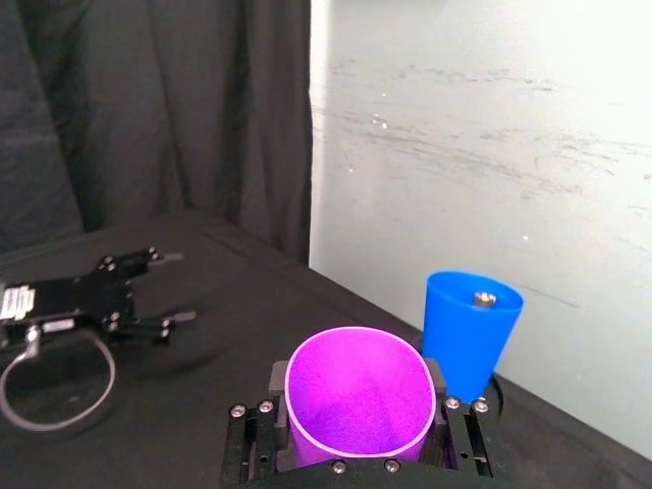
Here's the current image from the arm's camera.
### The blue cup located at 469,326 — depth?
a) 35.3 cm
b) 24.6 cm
b

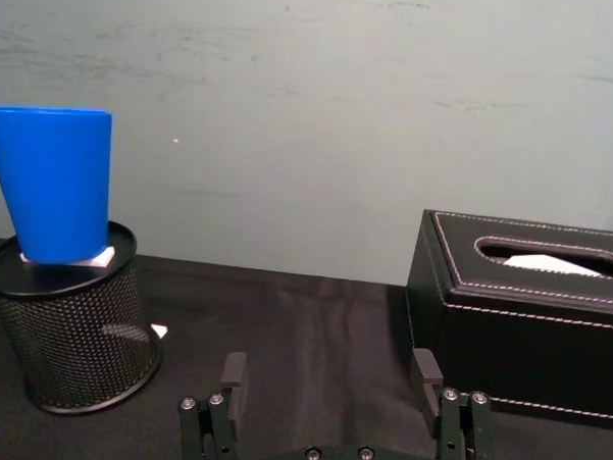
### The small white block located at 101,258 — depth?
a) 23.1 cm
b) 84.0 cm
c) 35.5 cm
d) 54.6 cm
a

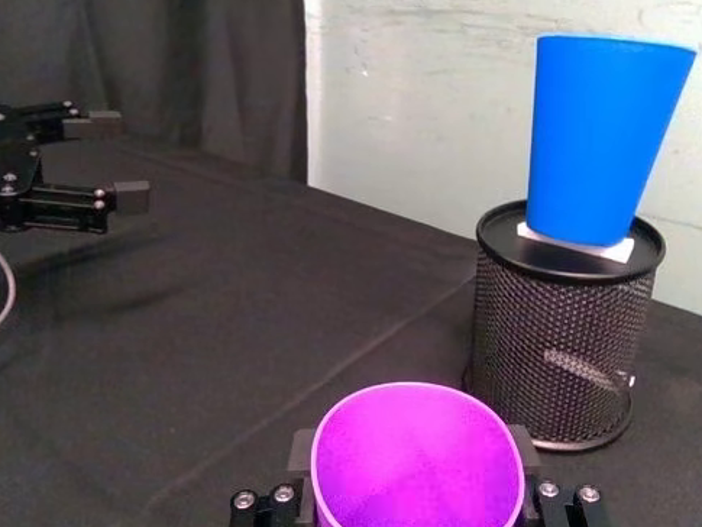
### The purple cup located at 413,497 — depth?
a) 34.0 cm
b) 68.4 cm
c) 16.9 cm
c

